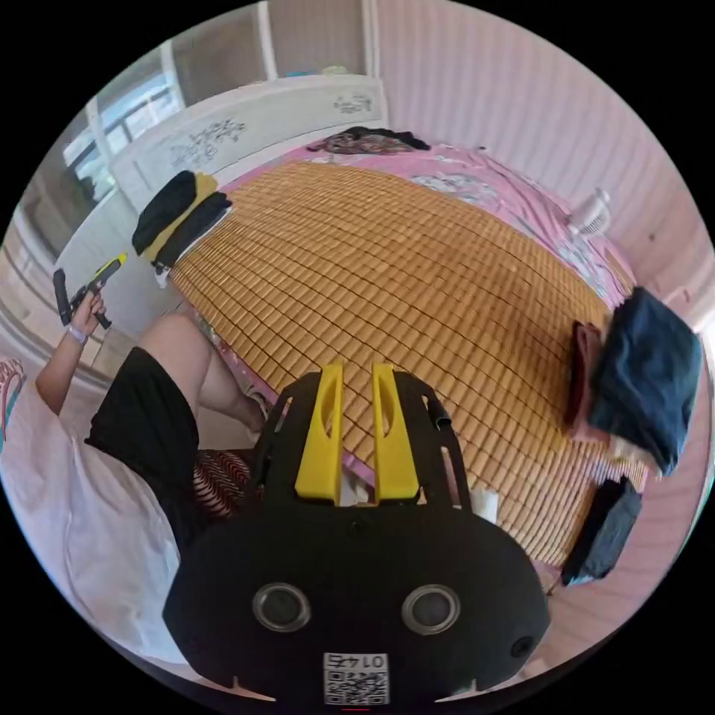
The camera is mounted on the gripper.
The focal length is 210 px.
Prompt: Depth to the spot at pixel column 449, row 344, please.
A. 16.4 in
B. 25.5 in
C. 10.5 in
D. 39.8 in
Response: A

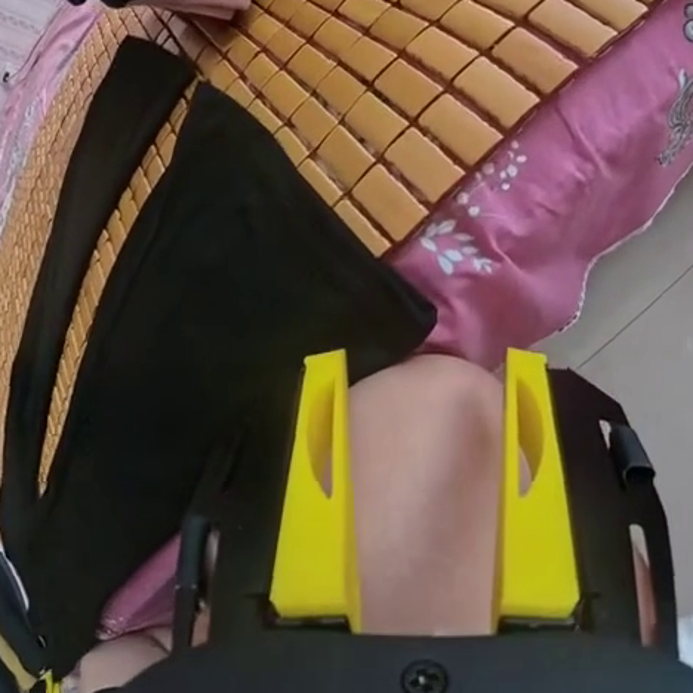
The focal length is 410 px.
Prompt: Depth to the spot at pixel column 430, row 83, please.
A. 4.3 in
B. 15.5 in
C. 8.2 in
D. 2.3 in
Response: C

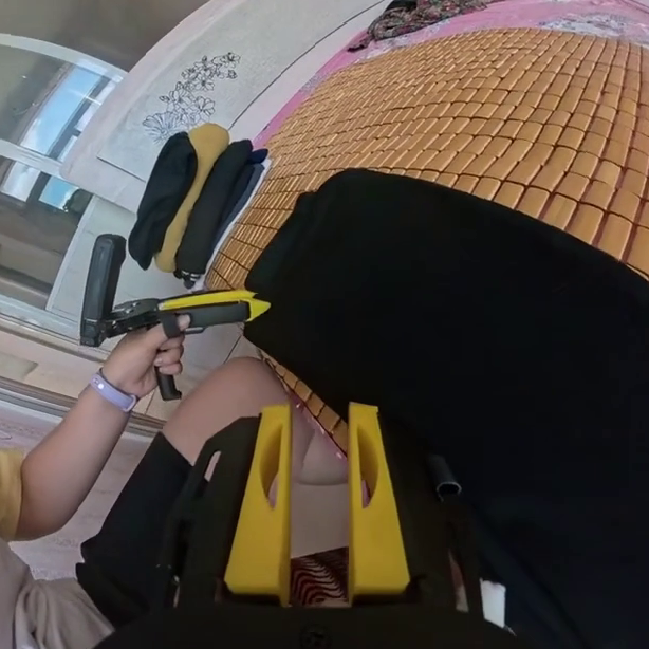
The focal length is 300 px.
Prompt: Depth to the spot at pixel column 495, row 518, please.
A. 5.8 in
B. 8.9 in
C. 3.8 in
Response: A

